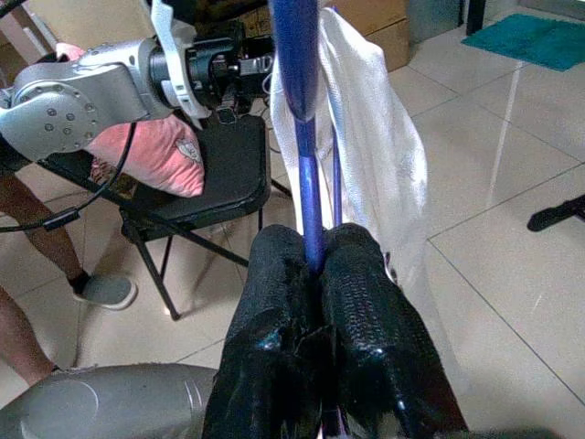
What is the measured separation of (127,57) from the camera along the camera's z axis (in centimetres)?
27.2

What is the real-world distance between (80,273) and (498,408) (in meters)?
1.301

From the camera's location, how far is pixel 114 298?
1.233 metres

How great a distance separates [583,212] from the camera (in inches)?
38.25

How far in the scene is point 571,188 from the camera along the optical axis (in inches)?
40.90

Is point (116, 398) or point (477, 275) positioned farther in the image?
point (477, 275)

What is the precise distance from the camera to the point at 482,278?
3.073 ft

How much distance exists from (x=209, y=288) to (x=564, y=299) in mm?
976

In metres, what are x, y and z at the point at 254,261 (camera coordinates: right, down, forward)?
(-0.010, 0.011, 0.087)

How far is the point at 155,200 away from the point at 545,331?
3.198 ft

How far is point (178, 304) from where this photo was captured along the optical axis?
1188mm

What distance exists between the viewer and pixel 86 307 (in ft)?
4.236

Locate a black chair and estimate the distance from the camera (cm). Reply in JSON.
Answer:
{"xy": [210, 174], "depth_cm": 93.9}

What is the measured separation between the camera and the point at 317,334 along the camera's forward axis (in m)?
0.064

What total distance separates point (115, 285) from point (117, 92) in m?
1.162

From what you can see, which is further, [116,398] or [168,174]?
[168,174]

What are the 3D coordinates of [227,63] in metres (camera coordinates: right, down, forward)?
(-0.053, -0.116, 0.280)

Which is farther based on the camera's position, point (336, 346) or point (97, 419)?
point (97, 419)
